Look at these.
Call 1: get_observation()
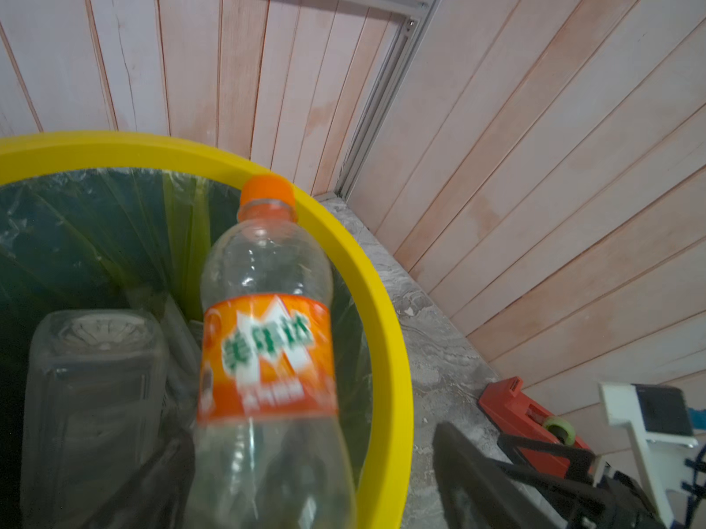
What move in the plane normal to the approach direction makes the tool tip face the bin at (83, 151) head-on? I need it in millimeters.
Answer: Shift it 143 mm left and 68 mm up.
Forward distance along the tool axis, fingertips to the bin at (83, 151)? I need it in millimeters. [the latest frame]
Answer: Roughly 140 mm ahead of the tips.
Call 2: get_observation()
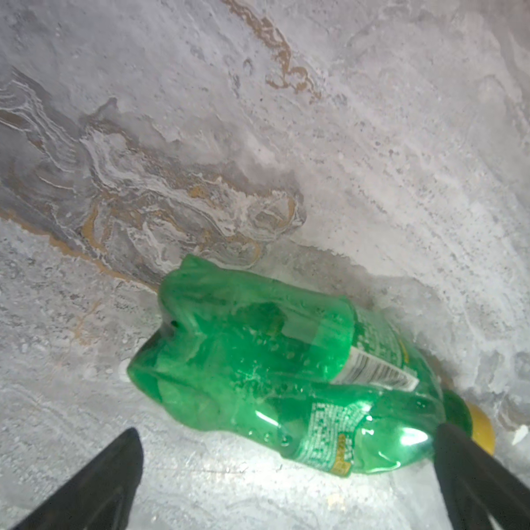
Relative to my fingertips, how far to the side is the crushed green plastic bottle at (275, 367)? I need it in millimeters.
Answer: Around 3 mm left.
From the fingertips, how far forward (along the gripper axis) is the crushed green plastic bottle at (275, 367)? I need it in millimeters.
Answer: Around 15 mm forward.
